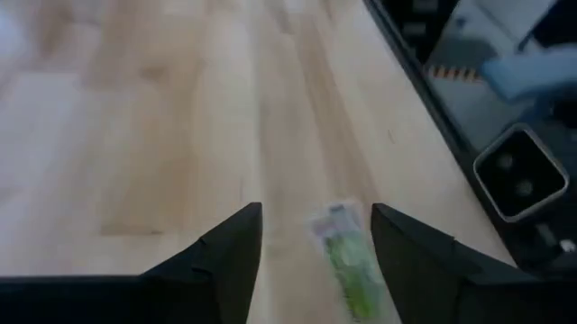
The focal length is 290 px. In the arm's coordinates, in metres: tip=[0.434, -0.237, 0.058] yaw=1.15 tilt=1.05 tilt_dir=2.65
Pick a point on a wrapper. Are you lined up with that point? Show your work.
Wrapper: at (347, 256)
Going straight down, the gripper lands at: (297, 270)
Offset right in the image ≈ 0.026 m
Offset up in the image ≈ 0.007 m
Image right, in the arm's axes = (cos(yaw), sin(yaw)) = (cos(1.15), sin(1.15)) = (0.408, 0.913)
Image up, in the arm's axes = (-sin(yaw), cos(yaw)) = (-0.913, 0.408)
Move = offset right × image right + offset up × image up = 0.026 × (0.408, 0.913) + 0.007 × (-0.913, 0.408) = (0.004, 0.027) m
Target = tip + move = (0.434, -0.237) + (0.004, 0.027) = (0.438, -0.210) m
Distance to move = √(0.004² + 0.027²) = 0.027 m
Lined up (within 0.02 m)? 0.027 ≥ 0.02, so no
